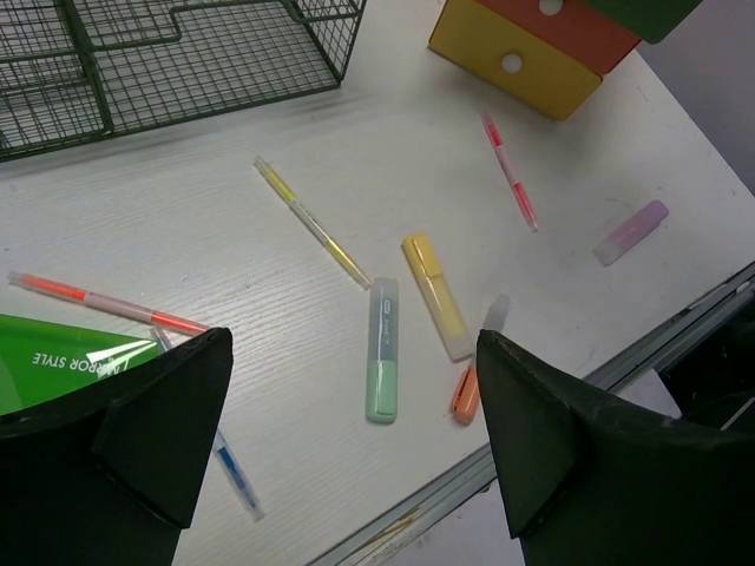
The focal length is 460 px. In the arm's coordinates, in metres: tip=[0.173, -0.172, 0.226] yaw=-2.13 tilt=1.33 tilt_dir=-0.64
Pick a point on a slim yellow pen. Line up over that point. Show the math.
Slim yellow pen: pixel (274, 179)
Where the gripper would land: (273, 428)
Gap right in the image ≈ -0.020 m
Gap up in the image ≈ 0.211 m
Image right, in the arm's axes = (cos(yaw), sin(yaw)) = (cos(-2.13), sin(-2.13)) = (-0.531, -0.848)
Image up, in the arm's axes = (-sin(yaw), cos(yaw)) = (0.848, -0.531)
Move = gap right · image right + gap up · image up = -0.020 · (-0.531, -0.848) + 0.211 · (0.848, -0.531) = (0.190, -0.095) m
Goal = tip + move = (0.173, -0.172) + (0.190, -0.095) = (0.363, -0.267) m
Length of the move = √(0.190² + (-0.095)²) = 0.212 m
Lined up already (within 0.02 m)? 0.212 ≥ 0.02, so no
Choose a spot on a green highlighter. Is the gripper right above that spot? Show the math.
Green highlighter: pixel (383, 294)
Where the gripper would land: (273, 428)
Gap right in the image ≈ 0.081 m
Gap up in the image ≈ 0.112 m
Image right, in the arm's axes = (cos(yaw), sin(yaw)) = (cos(-2.13), sin(-2.13)) = (-0.531, -0.848)
Image up, in the arm's axes = (-sin(yaw), cos(yaw)) = (0.848, -0.531)
Move = gap right · image right + gap up · image up = 0.081 · (-0.531, -0.848) + 0.112 · (0.848, -0.531) = (0.052, -0.128) m
Goal = tip + move = (0.173, -0.172) + (0.052, -0.128) = (0.225, -0.300) m
Length of the move = √(0.052² + (-0.128)²) = 0.138 m
Lined up (within 0.02 m)? 0.138 ≥ 0.02, so no
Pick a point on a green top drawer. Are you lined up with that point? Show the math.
Green top drawer: pixel (645, 26)
Where the gripper would land: (273, 428)
Gap right in the image ≈ 0.260 m
Gap up in the image ≈ 0.314 m
Image right, in the arm's axes = (cos(yaw), sin(yaw)) = (cos(-2.13), sin(-2.13)) = (-0.531, -0.848)
Image up, in the arm's axes = (-sin(yaw), cos(yaw)) = (0.848, -0.531)
Move = gap right · image right + gap up · image up = 0.260 · (-0.531, -0.848) + 0.314 · (0.848, -0.531) = (0.128, -0.387) m
Goal = tip + move = (0.173, -0.172) + (0.128, -0.387) = (0.301, -0.559) m
Length of the move = √(0.128² + (-0.387)²) = 0.408 m
Lined up (within 0.02 m)? 0.408 ≥ 0.02, so no
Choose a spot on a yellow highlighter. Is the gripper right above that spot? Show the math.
Yellow highlighter: pixel (418, 248)
Where the gripper would land: (273, 428)
Gap right in the image ≈ 0.111 m
Gap up in the image ≈ 0.158 m
Image right, in the arm's axes = (cos(yaw), sin(yaw)) = (cos(-2.13), sin(-2.13)) = (-0.531, -0.848)
Image up, in the arm's axes = (-sin(yaw), cos(yaw)) = (0.848, -0.531)
Move = gap right · image right + gap up · image up = 0.111 · (-0.531, -0.848) + 0.158 · (0.848, -0.531) = (0.075, -0.178) m
Goal = tip + move = (0.173, -0.172) + (0.075, -0.178) = (0.248, -0.350) m
Length of the move = √(0.075² + (-0.178)²) = 0.193 m
Lined up (within 0.02 m)? 0.193 ≥ 0.02, so no
